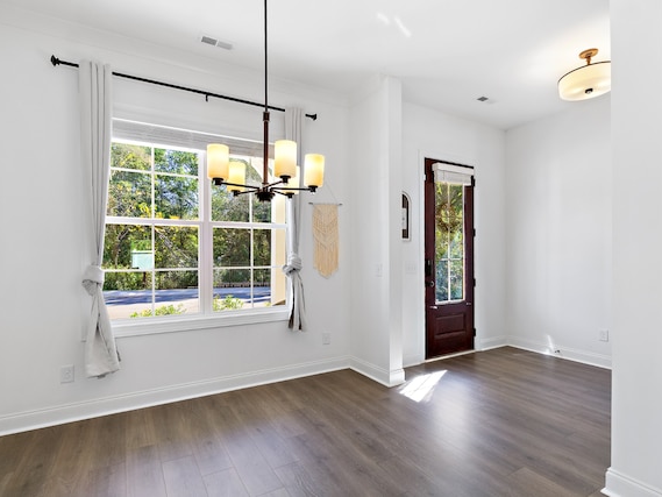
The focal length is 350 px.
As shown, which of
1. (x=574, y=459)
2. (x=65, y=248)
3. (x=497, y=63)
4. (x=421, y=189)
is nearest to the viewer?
(x=574, y=459)

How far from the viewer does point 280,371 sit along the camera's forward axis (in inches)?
140

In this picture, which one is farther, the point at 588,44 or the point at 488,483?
the point at 588,44

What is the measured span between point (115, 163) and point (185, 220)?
73 cm

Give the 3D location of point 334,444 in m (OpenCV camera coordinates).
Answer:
(0.02, 1.34, 2.39)

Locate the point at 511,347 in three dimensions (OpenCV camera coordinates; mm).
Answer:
(2494, 1369, 4871)

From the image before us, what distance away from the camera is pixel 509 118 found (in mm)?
4667

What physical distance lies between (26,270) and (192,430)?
67.4 inches

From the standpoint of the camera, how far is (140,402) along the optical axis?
289 centimetres

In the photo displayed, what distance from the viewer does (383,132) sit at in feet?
11.7

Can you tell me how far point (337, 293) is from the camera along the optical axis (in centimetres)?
394

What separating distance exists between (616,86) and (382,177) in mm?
1989

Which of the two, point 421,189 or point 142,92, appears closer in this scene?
point 142,92

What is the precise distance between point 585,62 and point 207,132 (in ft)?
11.7

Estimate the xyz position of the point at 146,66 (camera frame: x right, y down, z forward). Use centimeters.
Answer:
(-160, -157, 296)

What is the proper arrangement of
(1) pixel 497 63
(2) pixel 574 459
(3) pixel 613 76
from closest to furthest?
(3) pixel 613 76 → (2) pixel 574 459 → (1) pixel 497 63

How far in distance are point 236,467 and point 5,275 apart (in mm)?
2152

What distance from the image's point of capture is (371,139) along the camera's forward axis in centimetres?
373

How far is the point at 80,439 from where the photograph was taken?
7.85ft

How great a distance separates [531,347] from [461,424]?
2654mm

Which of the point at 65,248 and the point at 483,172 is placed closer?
the point at 65,248

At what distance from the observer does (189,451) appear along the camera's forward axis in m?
2.29

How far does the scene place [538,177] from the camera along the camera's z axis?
4709 mm
